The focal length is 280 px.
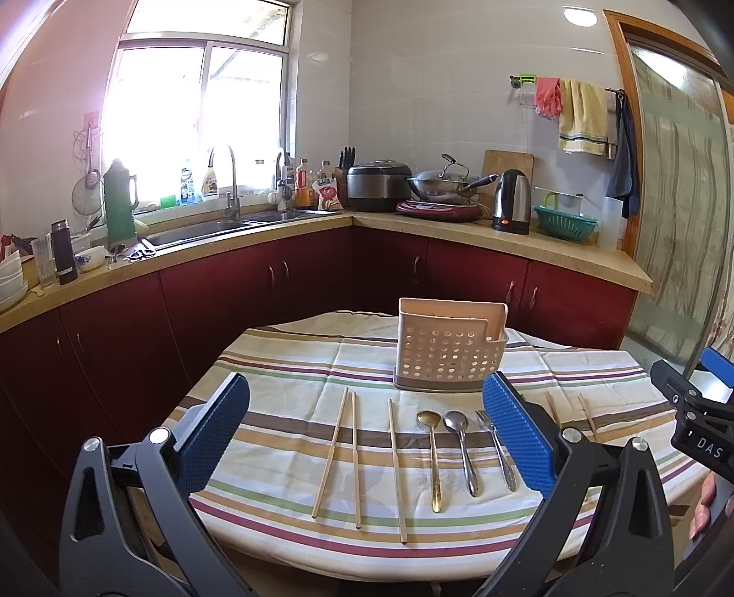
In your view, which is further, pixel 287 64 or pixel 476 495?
pixel 287 64

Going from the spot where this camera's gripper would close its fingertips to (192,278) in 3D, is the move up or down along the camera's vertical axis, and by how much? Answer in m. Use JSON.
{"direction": "up", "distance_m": 0.086}

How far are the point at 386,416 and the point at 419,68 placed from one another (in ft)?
5.742

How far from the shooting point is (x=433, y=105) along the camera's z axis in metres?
1.283

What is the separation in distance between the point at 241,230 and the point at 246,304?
0.239 metres

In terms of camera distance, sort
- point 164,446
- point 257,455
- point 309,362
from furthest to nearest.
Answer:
point 309,362 > point 257,455 > point 164,446

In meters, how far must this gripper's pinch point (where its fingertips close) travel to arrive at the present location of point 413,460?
0.280

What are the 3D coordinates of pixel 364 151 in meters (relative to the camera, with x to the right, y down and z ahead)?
(-0.019, -0.954, 1.689)

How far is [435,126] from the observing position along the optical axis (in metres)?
1.325

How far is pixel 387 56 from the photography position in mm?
1320

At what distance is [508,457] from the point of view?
0.316 metres

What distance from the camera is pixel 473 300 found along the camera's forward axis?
0.905 metres

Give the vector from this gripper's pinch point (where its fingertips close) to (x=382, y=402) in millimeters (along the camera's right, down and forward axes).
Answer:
(25, 138, 310)

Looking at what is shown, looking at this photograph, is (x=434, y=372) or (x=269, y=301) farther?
(x=269, y=301)

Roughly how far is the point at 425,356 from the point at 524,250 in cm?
53.0

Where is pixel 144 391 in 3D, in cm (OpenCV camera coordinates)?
(-67.0, 28.5, 61.9)

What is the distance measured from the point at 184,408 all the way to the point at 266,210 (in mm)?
1217

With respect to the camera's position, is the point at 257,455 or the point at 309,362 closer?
the point at 257,455

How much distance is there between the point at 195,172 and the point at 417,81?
1.312 m

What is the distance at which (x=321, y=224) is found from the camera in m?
1.024

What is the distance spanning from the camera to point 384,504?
26.9 centimetres

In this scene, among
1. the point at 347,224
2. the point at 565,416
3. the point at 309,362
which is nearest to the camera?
the point at 565,416

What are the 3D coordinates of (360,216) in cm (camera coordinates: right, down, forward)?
(-2.6, -33.5, 115.2)

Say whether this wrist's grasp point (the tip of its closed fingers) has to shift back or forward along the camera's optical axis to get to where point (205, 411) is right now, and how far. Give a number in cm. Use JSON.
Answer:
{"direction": "back", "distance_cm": 5.0}

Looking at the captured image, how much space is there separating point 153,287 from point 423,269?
2.892 feet

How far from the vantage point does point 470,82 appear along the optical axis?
3.601 feet

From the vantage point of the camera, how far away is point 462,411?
41.3cm
